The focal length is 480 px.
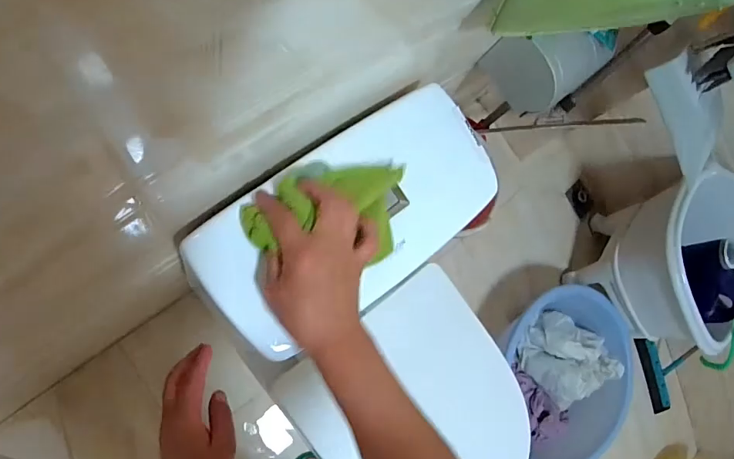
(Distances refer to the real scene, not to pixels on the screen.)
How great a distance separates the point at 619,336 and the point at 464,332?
2.535 ft

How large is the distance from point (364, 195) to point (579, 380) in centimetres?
101.1

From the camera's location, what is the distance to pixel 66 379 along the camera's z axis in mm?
856

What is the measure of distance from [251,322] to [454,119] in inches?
12.45

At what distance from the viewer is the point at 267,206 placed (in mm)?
411

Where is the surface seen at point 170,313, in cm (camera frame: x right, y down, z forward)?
(-43.3, 18.7, 97.8)

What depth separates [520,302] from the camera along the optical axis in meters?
1.31

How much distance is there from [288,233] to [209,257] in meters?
0.08

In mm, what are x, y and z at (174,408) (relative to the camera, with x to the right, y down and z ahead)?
(-162, 155, 366)

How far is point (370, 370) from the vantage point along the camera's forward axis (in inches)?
14.88

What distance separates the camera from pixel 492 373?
74.0cm

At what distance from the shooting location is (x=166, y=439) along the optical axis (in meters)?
0.35

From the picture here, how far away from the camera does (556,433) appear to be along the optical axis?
46.91 inches

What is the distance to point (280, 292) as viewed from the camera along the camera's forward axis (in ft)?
1.28

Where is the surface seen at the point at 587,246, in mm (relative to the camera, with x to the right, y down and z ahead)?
(749, 42, 1479)

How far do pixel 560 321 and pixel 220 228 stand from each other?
1114 mm

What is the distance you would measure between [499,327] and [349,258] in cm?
98.1

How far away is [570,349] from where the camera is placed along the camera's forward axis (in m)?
1.16
